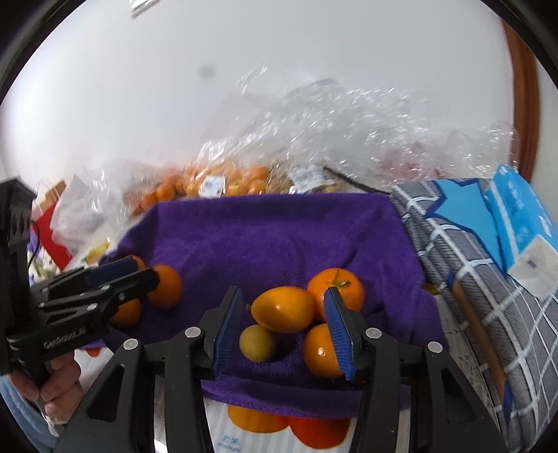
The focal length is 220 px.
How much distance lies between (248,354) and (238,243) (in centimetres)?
13.8

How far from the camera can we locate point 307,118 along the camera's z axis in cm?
31.1

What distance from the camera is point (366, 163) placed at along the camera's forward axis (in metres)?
0.280

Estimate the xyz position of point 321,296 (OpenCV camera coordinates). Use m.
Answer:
(0.025, 0.040, 0.139)

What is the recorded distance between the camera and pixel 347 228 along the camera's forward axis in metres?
0.222

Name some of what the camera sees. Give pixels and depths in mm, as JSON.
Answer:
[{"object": "small yellow fruit", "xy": [257, 342], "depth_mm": 129}, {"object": "oval yellow-orange fruit", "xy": [283, 309], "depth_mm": 127}, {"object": "grey checked cloth", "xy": [464, 251], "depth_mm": 126}]

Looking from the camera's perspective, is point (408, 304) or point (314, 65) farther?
point (314, 65)

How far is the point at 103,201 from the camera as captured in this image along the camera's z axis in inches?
10.17

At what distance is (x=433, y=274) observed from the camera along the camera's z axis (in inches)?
6.27

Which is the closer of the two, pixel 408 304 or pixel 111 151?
pixel 408 304

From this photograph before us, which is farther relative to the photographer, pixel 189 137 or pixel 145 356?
pixel 189 137

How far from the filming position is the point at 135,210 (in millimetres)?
330

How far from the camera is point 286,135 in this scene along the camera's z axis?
32.5cm

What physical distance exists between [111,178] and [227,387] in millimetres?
346

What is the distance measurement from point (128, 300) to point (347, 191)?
26.0 cm

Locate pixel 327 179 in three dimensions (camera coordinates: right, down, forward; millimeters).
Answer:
(59, -78, 279)

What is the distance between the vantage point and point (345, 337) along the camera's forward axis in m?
0.075

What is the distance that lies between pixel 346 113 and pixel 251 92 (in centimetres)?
17.2
